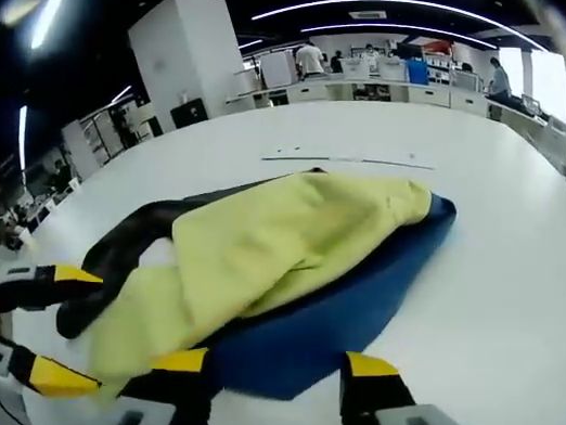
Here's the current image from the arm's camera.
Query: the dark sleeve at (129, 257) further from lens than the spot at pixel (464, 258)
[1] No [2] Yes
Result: [2] Yes
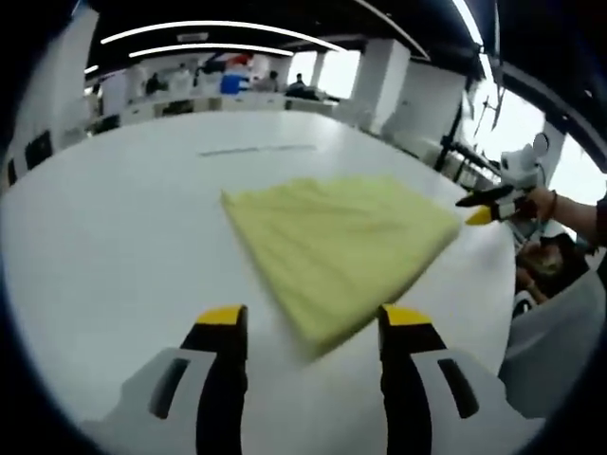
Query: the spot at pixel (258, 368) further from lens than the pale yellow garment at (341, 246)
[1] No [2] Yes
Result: [1] No
